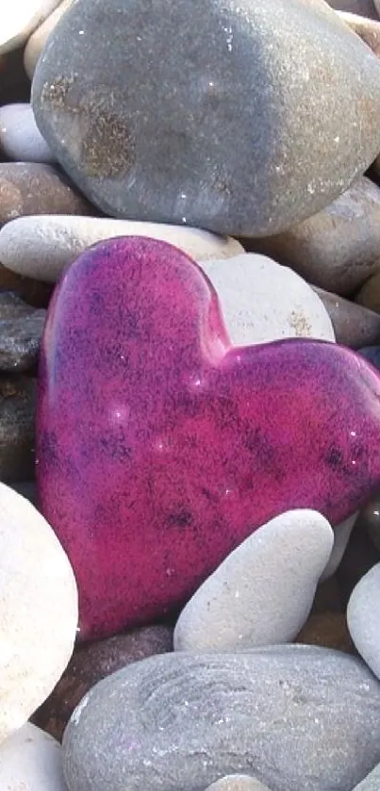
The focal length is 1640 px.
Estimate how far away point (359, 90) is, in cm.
37.8
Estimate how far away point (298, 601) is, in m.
0.333
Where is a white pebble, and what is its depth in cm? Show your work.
Pixel: (259, 586)
Opposite edges: (176, 649), (327, 524)
Span in the image = √((327 - 176)² + (649 - 524)²) = 196 px
Actual span ≈ 3.9 cm
Depth = focal length × actual span / span in the image = 1640 × 3.9 / 196 = 32.6 cm
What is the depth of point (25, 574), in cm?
31.1
